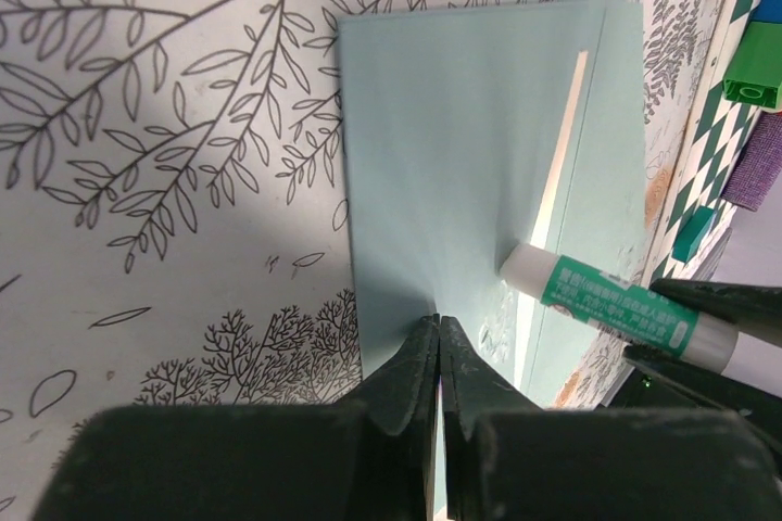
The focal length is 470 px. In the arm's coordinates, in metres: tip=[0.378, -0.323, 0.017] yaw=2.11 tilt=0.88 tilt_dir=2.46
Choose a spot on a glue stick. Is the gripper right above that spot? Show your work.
Glue stick: pixel (582, 292)
Spot straight below the gripper: (428, 318)
Error right in the image: about 0.040 m
Error up in the image: about 0.005 m
Image right, in the arm's axes = (cos(yaw), sin(yaw)) = (cos(2.11), sin(2.11)) = (-0.513, 0.858)
Image up, in the arm's axes = (-sin(yaw), cos(yaw)) = (-0.858, -0.513)
Move = error right * image right + error up * image up = 0.040 * (-0.513, 0.858) + 0.005 * (-0.858, -0.513) = (-0.025, 0.032) m
New position = tip + move = (0.378, -0.323) + (-0.025, 0.032) = (0.353, -0.291) m
Distance to move = sqrt((-0.025)^2 + 0.032^2) = 0.041 m
Lined up (within 0.02 m)? 0.041 >= 0.02, so no
